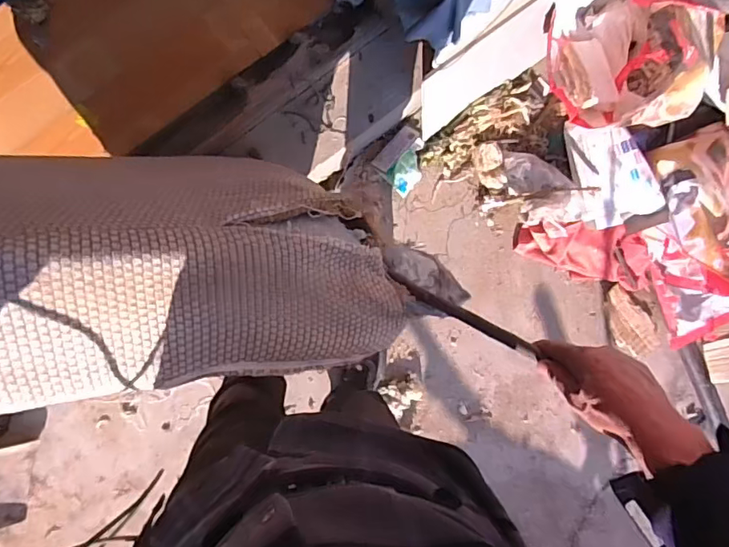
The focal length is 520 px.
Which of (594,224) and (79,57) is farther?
(594,224)

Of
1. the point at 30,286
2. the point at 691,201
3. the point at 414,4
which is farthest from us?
the point at 691,201

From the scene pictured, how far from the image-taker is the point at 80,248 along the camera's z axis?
0.472 m

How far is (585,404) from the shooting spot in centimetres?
52.4

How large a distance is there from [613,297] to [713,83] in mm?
560

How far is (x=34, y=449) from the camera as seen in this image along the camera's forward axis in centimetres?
125.7

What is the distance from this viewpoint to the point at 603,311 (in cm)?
139.2

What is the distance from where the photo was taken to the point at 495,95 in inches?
49.01

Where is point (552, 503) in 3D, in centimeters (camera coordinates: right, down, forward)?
(51.2, 62.4, 146.3)

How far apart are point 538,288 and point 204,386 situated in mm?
894

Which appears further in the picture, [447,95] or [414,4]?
[447,95]

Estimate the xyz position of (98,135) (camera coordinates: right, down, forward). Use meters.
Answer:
(-0.540, -0.281, 1.033)

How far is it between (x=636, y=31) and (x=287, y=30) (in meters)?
0.756

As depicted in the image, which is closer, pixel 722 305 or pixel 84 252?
pixel 84 252

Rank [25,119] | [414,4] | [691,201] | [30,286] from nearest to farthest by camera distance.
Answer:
[30,286], [414,4], [25,119], [691,201]

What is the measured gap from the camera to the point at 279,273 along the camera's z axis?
572 mm

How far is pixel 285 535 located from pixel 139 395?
3.609 ft

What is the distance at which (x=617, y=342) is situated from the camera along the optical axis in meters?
1.409

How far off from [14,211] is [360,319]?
0.377 meters

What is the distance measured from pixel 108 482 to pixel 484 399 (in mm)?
964

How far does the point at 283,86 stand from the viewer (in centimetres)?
101.3

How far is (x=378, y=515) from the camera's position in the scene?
32.9cm

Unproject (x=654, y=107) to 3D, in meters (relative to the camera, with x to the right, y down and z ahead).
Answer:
(0.627, -0.363, 1.119)
